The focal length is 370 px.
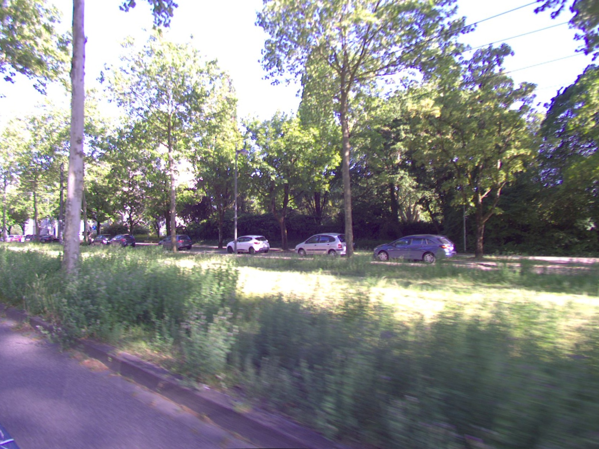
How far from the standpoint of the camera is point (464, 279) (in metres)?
11.0

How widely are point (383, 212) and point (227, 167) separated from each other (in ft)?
51.0

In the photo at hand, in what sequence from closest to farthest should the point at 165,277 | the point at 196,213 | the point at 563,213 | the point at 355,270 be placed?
1. the point at 165,277
2. the point at 355,270
3. the point at 563,213
4. the point at 196,213

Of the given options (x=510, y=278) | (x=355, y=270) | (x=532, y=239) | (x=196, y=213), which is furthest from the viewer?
(x=196, y=213)

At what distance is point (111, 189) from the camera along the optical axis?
45.0 m

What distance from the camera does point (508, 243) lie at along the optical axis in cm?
2727

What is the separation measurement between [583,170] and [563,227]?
1160 cm

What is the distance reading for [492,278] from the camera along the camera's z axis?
35.3ft

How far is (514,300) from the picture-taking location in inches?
304

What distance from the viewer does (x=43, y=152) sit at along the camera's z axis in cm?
3217

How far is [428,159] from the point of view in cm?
2597

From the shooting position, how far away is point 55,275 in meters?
7.24

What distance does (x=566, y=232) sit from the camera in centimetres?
2538

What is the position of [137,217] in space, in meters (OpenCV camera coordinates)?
(-20.87, -0.85, 46.60)

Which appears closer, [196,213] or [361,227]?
[361,227]

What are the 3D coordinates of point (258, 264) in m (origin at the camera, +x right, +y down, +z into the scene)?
(-1.77, 1.66, 15.73)

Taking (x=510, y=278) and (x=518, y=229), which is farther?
(x=518, y=229)

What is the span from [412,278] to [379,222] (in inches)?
882

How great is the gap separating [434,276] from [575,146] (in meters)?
20.3

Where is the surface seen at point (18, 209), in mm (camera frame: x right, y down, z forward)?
(-58394, -2988, 73570)

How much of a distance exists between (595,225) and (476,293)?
21.4m

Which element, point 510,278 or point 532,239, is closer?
point 510,278

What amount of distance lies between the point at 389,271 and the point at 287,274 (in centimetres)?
347
